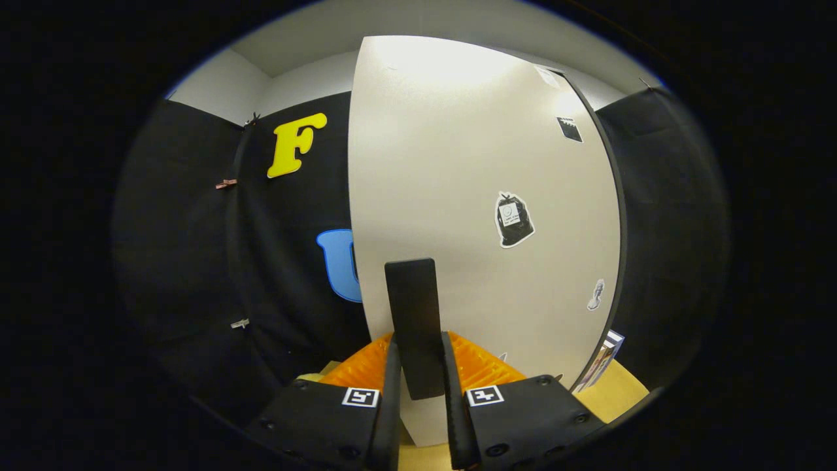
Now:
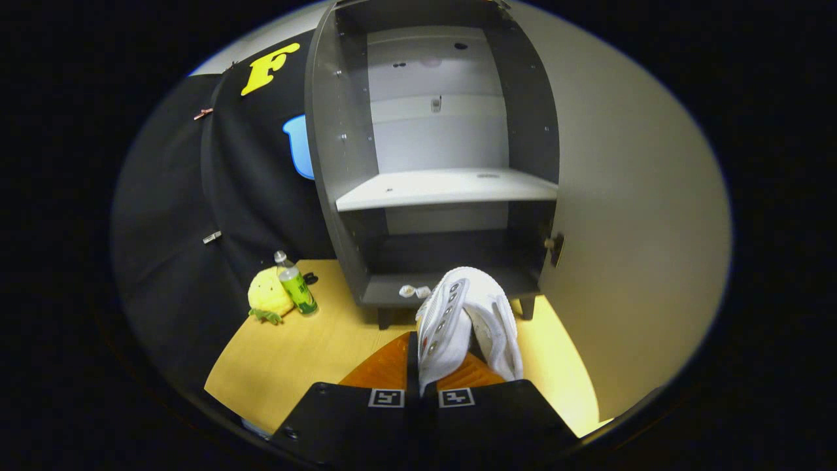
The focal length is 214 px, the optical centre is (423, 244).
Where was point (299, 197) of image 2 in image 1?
[334, 310]
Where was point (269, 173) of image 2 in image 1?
[303, 282]
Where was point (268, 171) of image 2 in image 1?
[302, 279]
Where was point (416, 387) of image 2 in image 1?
on the gripper
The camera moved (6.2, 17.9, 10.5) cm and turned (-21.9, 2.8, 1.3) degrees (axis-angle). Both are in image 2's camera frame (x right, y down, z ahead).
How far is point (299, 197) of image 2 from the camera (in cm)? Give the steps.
In image 1: (334, 310)
Lens distortion: too large to triangulate
Depth by eye ≈ 60.2 cm
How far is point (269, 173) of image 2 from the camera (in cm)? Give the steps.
In image 1: (303, 282)
Lens distortion: too large to triangulate
Depth by eye ≈ 54.6 cm
